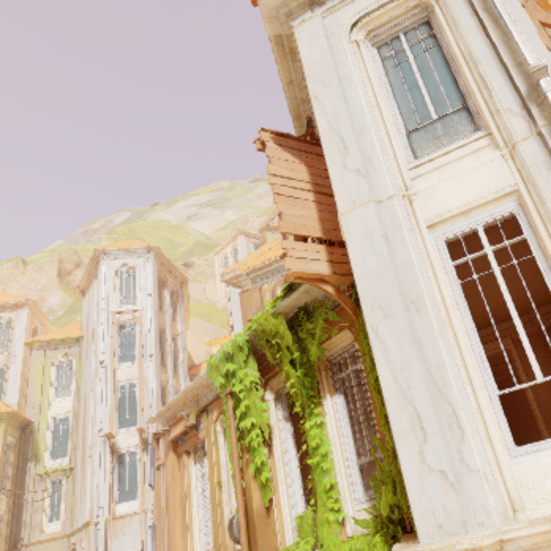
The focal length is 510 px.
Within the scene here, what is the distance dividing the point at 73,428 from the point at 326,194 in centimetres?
3177

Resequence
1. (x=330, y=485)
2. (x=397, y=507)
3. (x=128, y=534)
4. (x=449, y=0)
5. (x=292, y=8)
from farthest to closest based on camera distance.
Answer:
1. (x=128, y=534)
2. (x=330, y=485)
3. (x=292, y=8)
4. (x=397, y=507)
5. (x=449, y=0)

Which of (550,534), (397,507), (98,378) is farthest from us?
(98,378)

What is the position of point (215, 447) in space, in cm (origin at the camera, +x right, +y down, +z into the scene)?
(-149, 451, 1446)

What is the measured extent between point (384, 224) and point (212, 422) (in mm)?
9918

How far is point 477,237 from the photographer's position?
26.2 ft

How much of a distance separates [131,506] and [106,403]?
5.75 meters

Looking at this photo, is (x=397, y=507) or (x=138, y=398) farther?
(x=138, y=398)

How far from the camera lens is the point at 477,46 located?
21.1 feet

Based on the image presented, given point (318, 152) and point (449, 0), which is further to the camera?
point (318, 152)

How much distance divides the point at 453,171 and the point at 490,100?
1093 millimetres

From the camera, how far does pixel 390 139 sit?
6.94 metres

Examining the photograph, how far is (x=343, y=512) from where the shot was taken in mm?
9370

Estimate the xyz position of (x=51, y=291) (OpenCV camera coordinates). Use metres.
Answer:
(-24.08, 1.26, 59.89)

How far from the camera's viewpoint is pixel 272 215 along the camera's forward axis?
65923 mm

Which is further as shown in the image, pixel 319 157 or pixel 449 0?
pixel 319 157

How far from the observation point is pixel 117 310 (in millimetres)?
34860

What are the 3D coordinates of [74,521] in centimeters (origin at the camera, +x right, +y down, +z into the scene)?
(-1158, 1437, 3383)

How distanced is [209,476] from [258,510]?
3362mm

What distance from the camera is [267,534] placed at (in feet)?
37.4

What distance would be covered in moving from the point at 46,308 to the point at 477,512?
59862 millimetres

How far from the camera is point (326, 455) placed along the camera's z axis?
985 cm

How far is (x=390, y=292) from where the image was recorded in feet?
19.7
